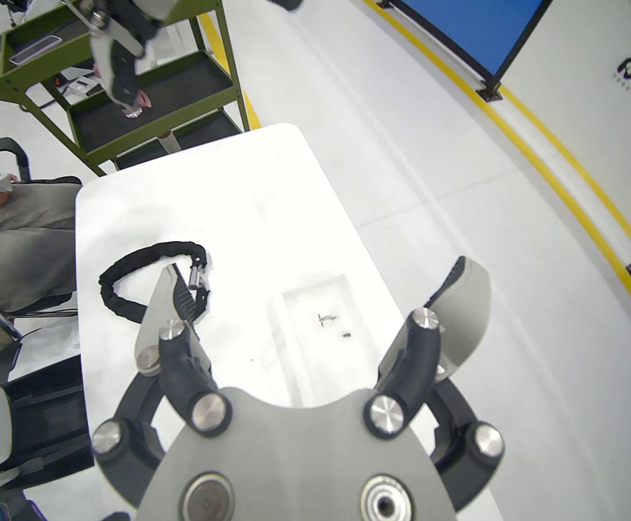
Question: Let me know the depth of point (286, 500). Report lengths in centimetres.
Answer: 4.4 cm

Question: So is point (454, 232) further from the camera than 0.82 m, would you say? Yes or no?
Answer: yes

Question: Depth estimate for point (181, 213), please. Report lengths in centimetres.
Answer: 53.4 cm

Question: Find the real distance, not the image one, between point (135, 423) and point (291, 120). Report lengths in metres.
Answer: 1.678 m

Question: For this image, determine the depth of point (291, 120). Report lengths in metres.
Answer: 1.488 m

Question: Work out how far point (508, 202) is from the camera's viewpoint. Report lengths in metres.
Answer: 1.289 m

